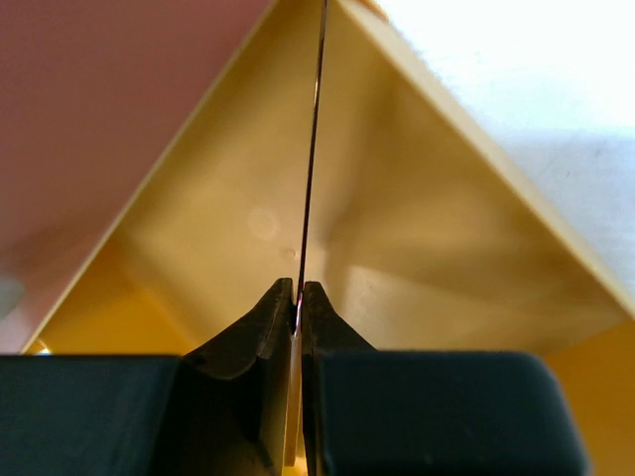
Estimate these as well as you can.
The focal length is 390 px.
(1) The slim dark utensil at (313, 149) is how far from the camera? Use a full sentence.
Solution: The slim dark utensil at (313, 149) sits 15.9 centimeters from the camera.
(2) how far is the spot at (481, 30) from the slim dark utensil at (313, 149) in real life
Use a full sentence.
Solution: A straight line from the slim dark utensil at (313, 149) to the spot at (481, 30) would be 7.2 centimeters long.
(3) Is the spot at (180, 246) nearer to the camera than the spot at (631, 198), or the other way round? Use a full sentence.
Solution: Of the spot at (631, 198) and the spot at (180, 246), the one in front from the camera's view is the spot at (631, 198).
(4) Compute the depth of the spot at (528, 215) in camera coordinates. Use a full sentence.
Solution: The distance from the camera to the spot at (528, 215) is 13.5 centimeters.
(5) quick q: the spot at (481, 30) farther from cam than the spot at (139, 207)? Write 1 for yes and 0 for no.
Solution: 0
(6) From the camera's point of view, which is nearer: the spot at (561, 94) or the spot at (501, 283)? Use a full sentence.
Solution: Comparing how far the spot at (561, 94) and the spot at (501, 283) are from the camera, the nearer is the spot at (561, 94).
